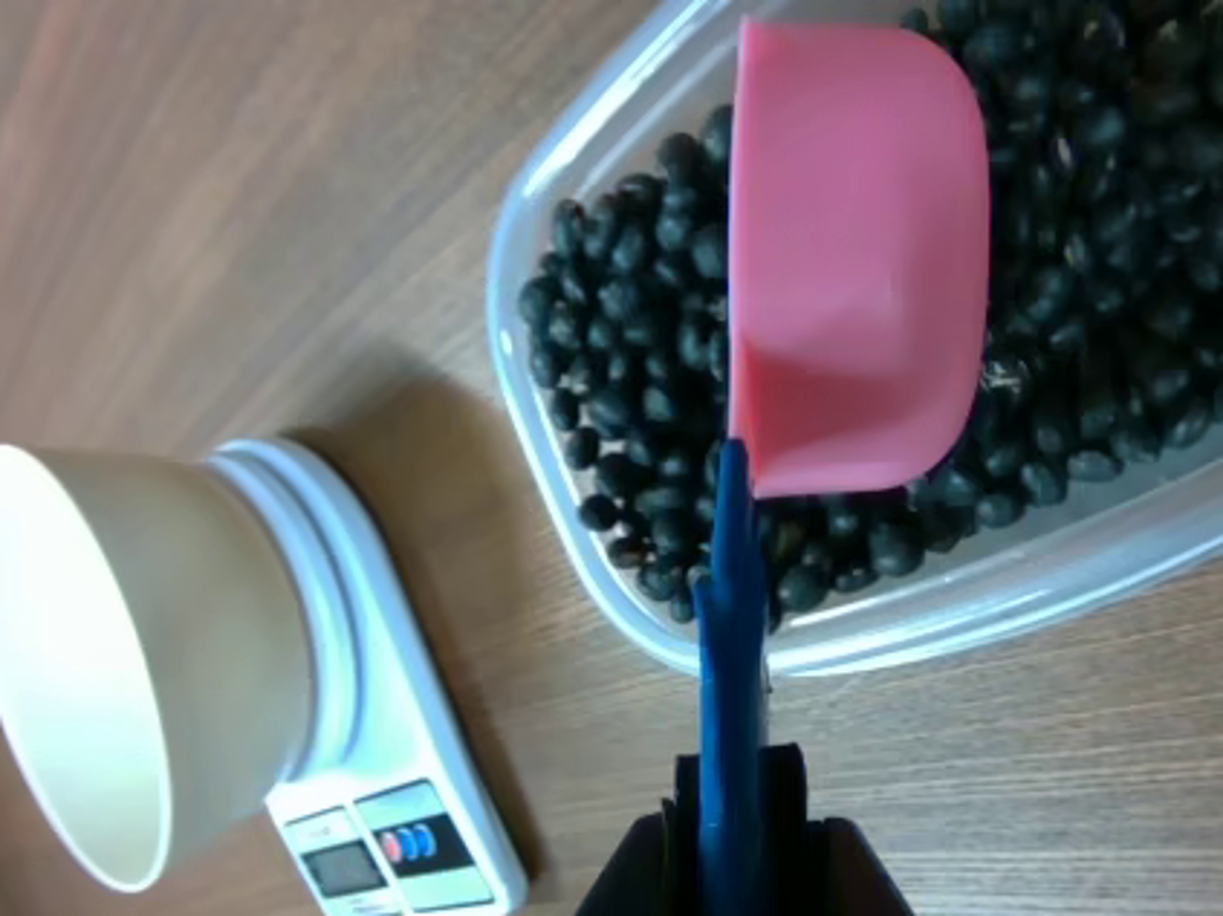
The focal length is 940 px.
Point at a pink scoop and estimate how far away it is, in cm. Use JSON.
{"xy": [860, 183], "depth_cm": 12.7}
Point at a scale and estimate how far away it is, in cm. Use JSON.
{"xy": [377, 807], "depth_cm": 38.1}
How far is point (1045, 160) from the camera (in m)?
0.172
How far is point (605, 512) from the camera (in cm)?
19.6
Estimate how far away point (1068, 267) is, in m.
0.171
